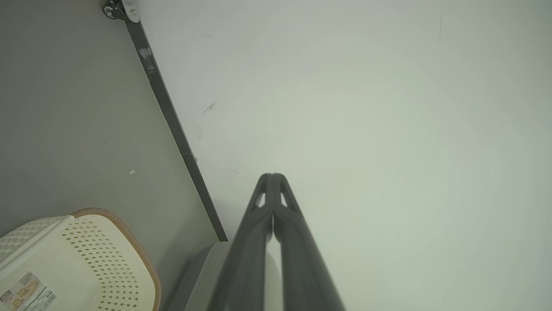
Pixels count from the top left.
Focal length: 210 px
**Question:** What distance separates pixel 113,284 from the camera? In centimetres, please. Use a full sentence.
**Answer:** Along the camera's viewing axis, pixel 113,284 is 43.1 cm out.

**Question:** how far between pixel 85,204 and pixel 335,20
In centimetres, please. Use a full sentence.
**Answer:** Measured in 3D, the distance from pixel 85,204 to pixel 335,20 is 75.2 cm.

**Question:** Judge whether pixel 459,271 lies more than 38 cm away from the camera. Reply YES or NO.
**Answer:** YES

